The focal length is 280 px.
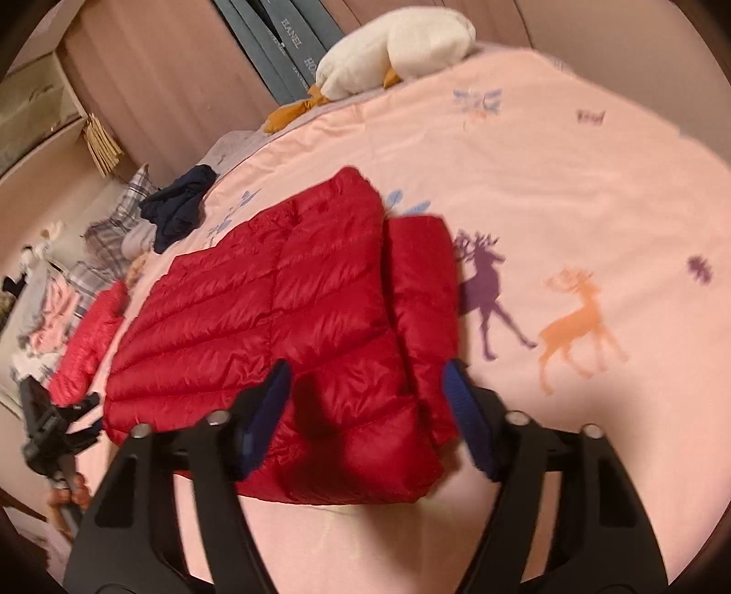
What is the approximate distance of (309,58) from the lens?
98.6 centimetres

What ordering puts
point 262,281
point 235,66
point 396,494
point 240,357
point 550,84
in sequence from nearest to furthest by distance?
1. point 396,494
2. point 240,357
3. point 262,281
4. point 550,84
5. point 235,66

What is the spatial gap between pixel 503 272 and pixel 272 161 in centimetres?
66.3

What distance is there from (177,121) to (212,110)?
0.808ft

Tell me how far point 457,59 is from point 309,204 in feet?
2.08

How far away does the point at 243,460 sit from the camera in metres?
0.06

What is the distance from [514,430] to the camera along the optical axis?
0.213 feet

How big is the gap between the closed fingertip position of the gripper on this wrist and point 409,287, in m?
0.05

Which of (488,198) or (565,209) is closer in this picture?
(565,209)

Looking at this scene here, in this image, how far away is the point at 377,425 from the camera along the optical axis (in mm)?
106

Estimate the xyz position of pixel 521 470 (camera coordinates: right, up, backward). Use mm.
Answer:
(37, -43, -50)

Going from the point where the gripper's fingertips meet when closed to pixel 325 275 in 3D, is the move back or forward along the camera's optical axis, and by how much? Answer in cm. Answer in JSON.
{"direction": "forward", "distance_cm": 2.4}

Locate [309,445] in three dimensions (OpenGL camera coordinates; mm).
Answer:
(-26, -71, -112)

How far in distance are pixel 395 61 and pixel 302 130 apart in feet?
0.96

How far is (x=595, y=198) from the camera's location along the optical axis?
0.562 feet

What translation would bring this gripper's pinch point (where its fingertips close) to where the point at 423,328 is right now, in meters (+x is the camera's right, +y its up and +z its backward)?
(0.026, 0.018, -0.003)

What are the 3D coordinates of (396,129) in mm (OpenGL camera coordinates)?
(58, 301, -462)

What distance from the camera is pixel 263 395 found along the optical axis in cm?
8.6

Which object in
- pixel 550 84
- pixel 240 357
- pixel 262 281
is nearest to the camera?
pixel 240 357

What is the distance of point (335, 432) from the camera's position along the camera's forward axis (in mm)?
111

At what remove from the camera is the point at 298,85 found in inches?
43.00

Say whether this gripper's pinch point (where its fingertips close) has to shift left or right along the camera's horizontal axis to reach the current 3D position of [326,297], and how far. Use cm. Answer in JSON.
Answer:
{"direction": "left", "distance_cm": 2.2}

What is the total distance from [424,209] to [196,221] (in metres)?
0.74

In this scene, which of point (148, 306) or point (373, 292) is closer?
point (373, 292)

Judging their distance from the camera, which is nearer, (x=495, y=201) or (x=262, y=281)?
(x=262, y=281)

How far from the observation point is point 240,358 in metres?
0.14

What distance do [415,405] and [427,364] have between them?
2.1 cm
